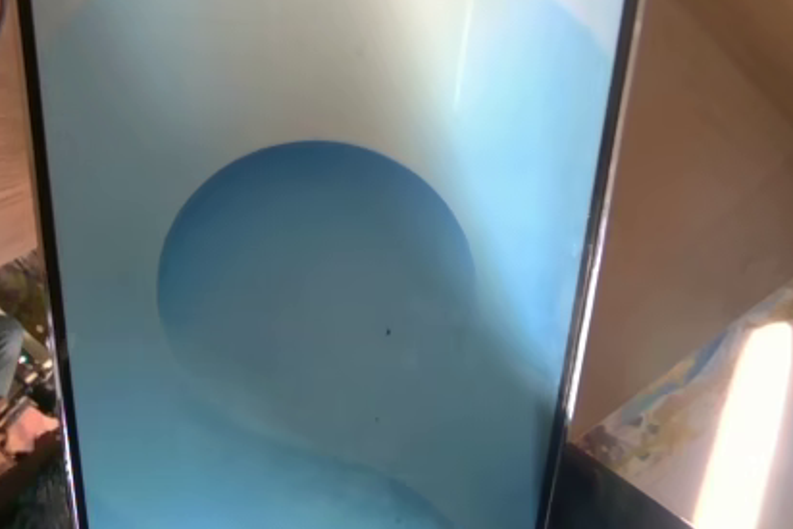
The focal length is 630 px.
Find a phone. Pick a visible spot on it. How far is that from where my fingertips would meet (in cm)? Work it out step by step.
Where the fingertips would meet: pixel (308, 471), depth ~ 9.5 cm
Phone: pixel (328, 72), depth ~ 7.6 cm
Forward = object depth - fingertip depth = 7.6 - 9.5 = -1.9 cm
Right of the fingertips ~ 0.3 cm
Down from the fingertips ~ -5.5 cm
Total distance = sqrt(forward**2 + right**2 + down**2) = sqrt((-1.9)**2 + 0.3**2 + (-5.5)**2) = 5.8 cm
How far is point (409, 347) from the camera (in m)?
0.085
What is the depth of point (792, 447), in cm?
212.0
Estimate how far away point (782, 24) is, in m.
0.627
